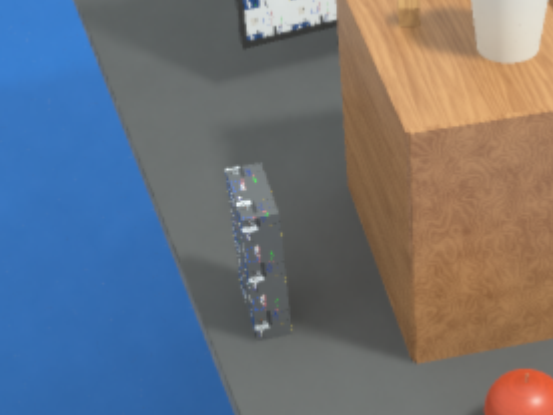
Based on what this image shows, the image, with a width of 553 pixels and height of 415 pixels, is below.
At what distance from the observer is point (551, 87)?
1280 millimetres

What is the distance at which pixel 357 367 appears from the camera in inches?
55.58

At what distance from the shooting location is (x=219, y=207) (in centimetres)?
166.8

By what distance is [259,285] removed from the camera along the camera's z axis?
1414mm

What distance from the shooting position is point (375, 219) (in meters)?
1.50

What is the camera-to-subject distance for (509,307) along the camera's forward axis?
138.4cm

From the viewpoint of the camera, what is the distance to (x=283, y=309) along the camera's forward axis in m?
1.44

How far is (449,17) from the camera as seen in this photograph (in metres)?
1.41
